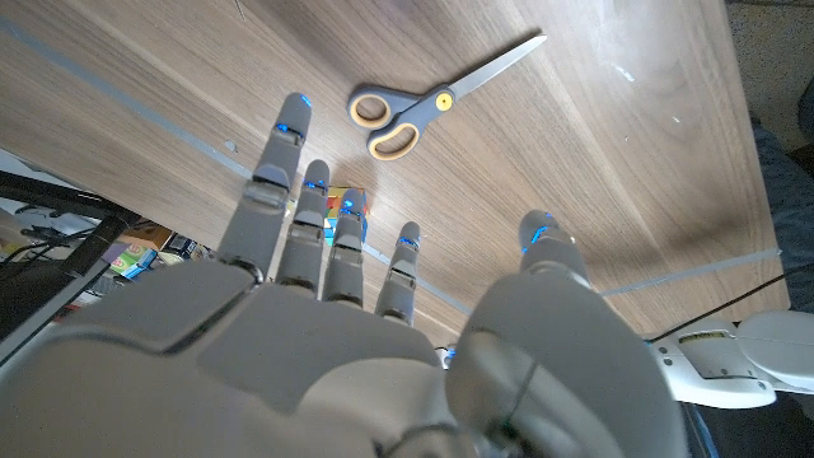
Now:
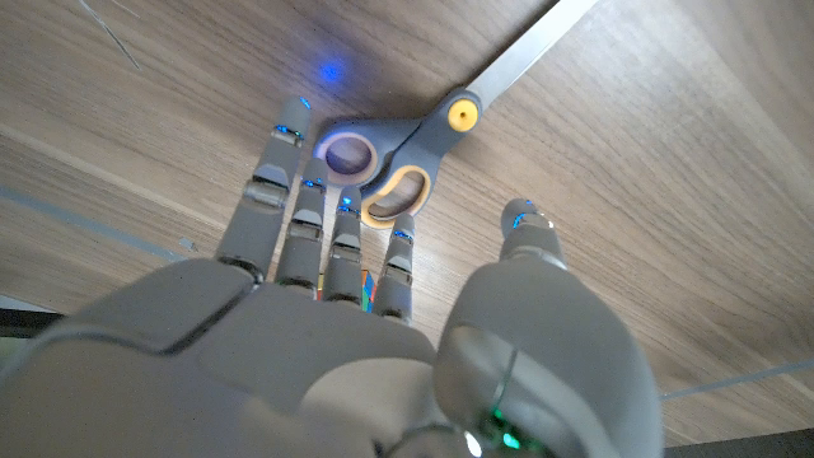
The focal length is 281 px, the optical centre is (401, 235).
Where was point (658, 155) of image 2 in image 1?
[543, 145]
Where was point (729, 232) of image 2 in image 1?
[577, 198]
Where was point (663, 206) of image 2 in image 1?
[545, 176]
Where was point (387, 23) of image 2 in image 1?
[411, 39]
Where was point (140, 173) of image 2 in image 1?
[214, 87]
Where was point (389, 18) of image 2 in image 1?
[413, 37]
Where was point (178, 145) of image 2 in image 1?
[253, 75]
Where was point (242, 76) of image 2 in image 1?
[314, 44]
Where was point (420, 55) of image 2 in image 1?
[426, 60]
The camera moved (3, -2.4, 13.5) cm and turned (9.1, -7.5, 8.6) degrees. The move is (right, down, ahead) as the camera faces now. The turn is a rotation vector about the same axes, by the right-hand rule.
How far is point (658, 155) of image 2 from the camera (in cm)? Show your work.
In image 1: (543, 145)
Lens distortion: small
With the camera's turn undone = (543, 145) rotated by (-9.1, 7.5, -8.6) degrees = (572, 164)
Disparity in x = 572 - 658 = -86 px
Pixels from centre = 572 - 401 = 171 px
Depth = (focal length · move right - pixels from centre · move ahead) / disparity = (281 · 3 - 171 · 13.5) / (-86) = (843 - 2308.5) / (-86) = -1465.5 / (-86) = 17.0 cm
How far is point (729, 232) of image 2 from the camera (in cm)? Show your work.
In image 1: (577, 198)
Lens distortion: small
With the camera's turn undone = (577, 198) rotated by (-9.1, 7.5, -8.6) degrees = (624, 211)
Disparity in x = 624 - 729 = -105 px
Pixels from centre = 624 - 401 = 223 px
Depth = (focal length · move right - pixels from centre · move ahead) / disparity = (281 · 3 - 223 · 13.5) / (-105) = (843 - 3010.5) / (-105) = -2167.5 / (-105) = 20.6 cm
